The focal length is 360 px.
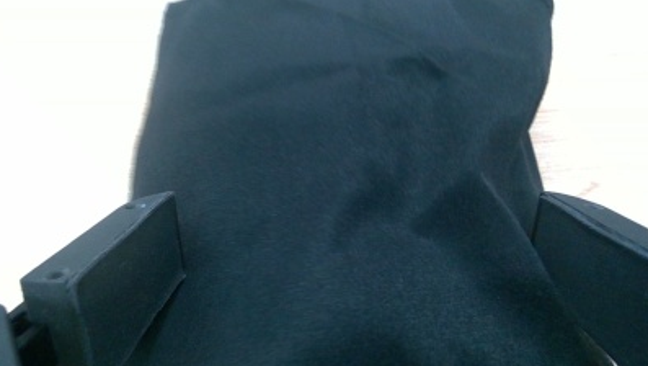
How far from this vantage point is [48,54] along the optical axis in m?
0.203

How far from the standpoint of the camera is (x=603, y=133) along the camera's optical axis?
149 millimetres

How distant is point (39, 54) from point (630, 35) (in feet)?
1.046

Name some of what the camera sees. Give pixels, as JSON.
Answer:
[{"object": "dark fabric", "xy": [345, 188]}]

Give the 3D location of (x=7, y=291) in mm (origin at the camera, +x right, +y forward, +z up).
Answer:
(-119, 132, -41)

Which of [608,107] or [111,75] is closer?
[608,107]

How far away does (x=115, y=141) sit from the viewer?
16.7 centimetres

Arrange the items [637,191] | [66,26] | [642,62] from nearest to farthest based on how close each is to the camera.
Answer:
[637,191], [642,62], [66,26]

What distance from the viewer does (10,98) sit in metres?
0.187

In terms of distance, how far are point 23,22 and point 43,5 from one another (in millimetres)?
17

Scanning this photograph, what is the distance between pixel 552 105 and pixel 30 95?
0.857 ft

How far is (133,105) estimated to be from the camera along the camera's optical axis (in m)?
0.178

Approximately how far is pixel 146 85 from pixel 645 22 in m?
0.258

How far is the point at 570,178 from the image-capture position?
14.0cm

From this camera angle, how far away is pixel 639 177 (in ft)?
0.454

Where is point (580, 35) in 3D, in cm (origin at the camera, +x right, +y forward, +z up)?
(13.0, 17.8, 7.5)

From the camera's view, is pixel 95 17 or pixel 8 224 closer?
pixel 8 224

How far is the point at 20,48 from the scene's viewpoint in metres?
0.207
